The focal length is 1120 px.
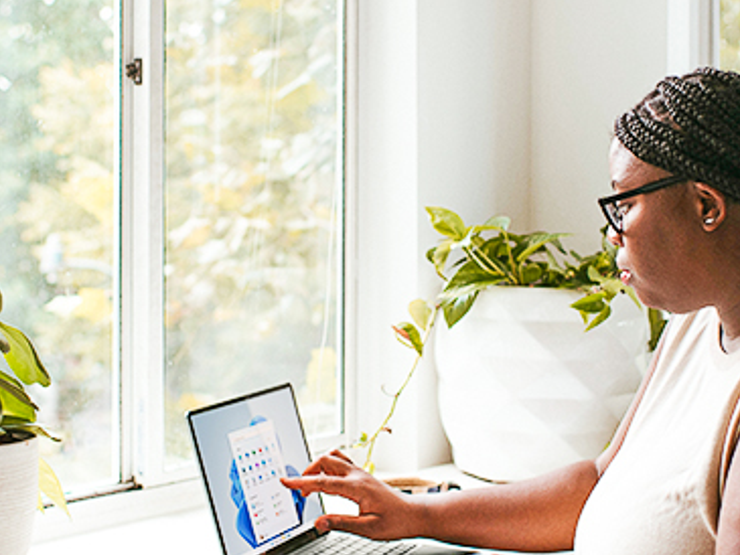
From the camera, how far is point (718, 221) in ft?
3.87

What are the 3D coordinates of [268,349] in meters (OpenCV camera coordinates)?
(-0.19, 0.14, 2.10)

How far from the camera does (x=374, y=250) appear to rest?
89.3 inches

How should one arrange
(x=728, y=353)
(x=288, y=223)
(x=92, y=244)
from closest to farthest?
(x=728, y=353) → (x=92, y=244) → (x=288, y=223)

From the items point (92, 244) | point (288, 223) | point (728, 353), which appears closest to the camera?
point (728, 353)

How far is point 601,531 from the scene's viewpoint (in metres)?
1.24

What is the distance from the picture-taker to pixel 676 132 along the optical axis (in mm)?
1201

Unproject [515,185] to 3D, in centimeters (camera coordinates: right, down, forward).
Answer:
(32, -20, 243)

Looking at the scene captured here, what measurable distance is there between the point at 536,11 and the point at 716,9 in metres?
0.42

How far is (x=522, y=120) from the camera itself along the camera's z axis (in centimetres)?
244

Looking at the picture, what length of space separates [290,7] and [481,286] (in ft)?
2.12

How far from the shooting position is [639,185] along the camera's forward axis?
1249mm

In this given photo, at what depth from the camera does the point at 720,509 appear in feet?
3.57

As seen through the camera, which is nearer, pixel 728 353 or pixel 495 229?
pixel 728 353

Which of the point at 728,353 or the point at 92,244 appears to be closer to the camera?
the point at 728,353

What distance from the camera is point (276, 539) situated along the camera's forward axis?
1.52 metres

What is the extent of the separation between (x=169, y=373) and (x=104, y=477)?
0.66ft

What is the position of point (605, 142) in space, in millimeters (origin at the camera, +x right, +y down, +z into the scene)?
(494, -283, 2329)

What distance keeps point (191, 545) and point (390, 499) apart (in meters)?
0.33

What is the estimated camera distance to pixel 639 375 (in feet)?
6.41

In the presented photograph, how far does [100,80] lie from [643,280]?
0.98 metres

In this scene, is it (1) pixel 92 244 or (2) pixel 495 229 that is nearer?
(1) pixel 92 244

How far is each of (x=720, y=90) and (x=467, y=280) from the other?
92cm
